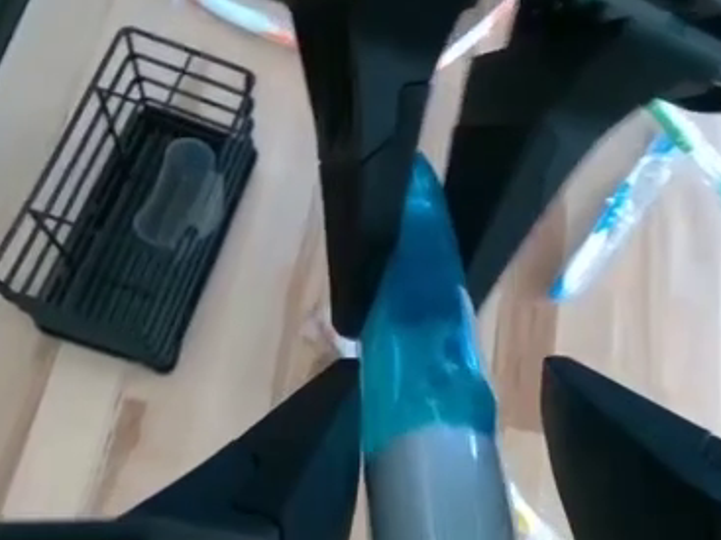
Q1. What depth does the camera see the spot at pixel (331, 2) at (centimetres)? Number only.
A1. 11.9

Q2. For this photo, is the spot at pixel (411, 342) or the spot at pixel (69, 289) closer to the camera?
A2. spot at pixel (411, 342)

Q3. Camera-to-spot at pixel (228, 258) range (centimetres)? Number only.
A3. 41.8

